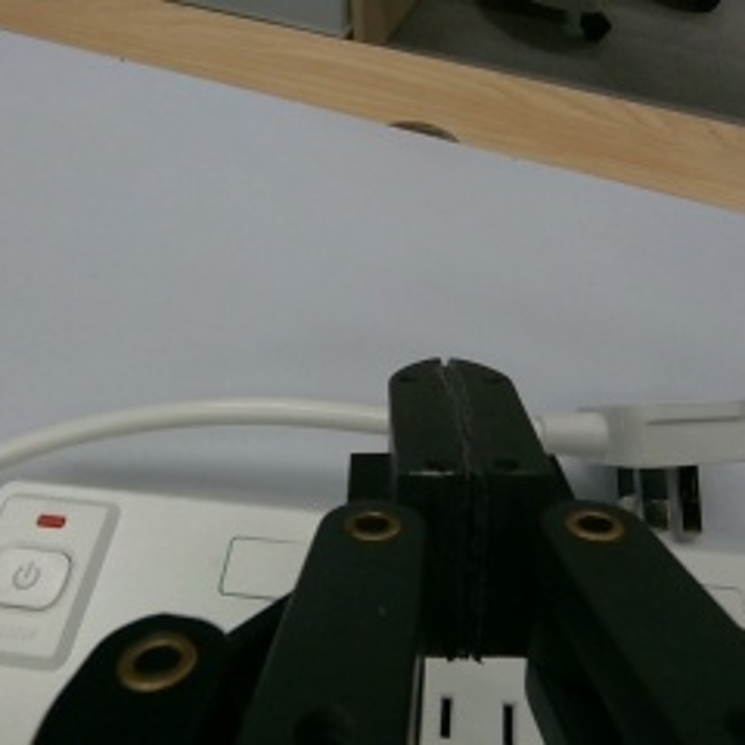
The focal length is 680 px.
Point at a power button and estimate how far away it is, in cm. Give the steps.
Position in the image: (29, 569)
Endpoints: (24, 606), (30, 550)
Size in pixels = sqrt((30 - 24)^2 + (606 - 550)^2) = 56 px
Real size ≈ 1.2 cm
Depth = focal length * real size / size in pixels = 680 * 1.2 / 56 = 14.6 cm
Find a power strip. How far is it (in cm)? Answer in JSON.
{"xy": [88, 557], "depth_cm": 15.5}
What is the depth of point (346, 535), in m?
0.070
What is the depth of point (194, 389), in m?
0.216
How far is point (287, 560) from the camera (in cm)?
15.6
